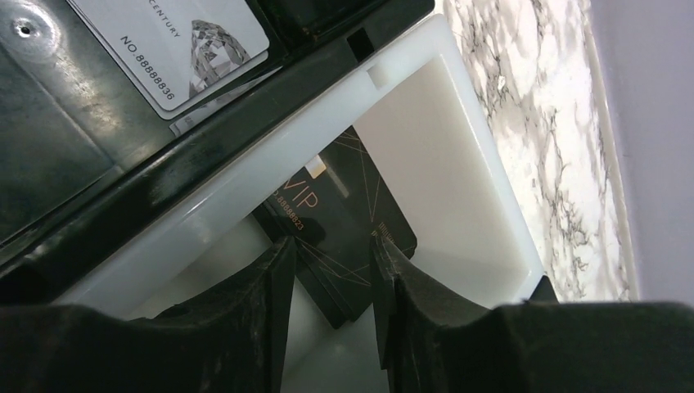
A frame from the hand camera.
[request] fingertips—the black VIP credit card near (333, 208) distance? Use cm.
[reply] 2.1 centimeters.
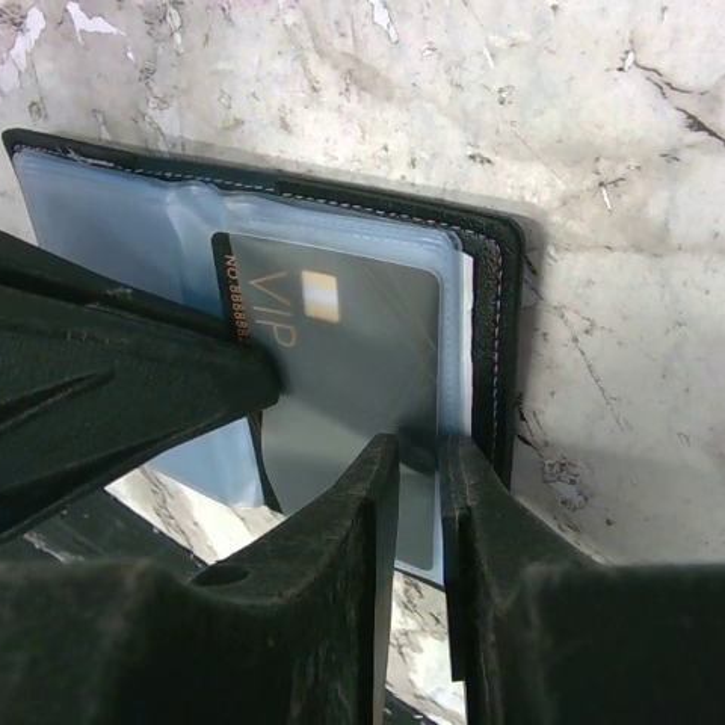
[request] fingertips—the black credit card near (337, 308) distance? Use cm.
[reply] 3.6 centimeters.
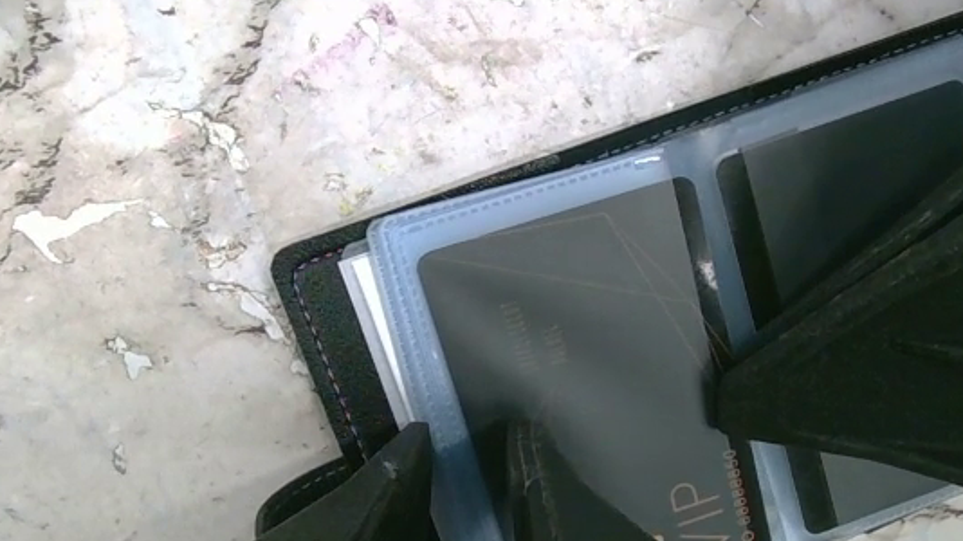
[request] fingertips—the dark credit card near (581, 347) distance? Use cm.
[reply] 2.8 centimeters.
